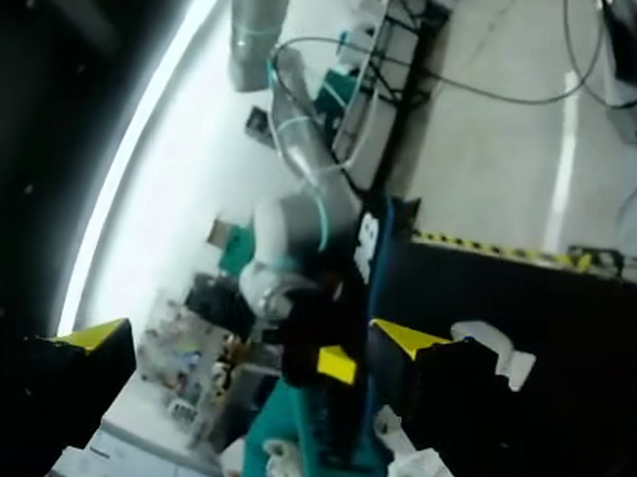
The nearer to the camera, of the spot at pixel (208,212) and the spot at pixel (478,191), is the spot at pixel (478,191).
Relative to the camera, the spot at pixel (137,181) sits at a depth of 2.9 meters.
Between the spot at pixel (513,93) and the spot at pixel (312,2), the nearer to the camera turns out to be the spot at pixel (513,93).
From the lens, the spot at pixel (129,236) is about 3.0 meters away.
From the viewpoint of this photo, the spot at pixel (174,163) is 3.0 meters away.
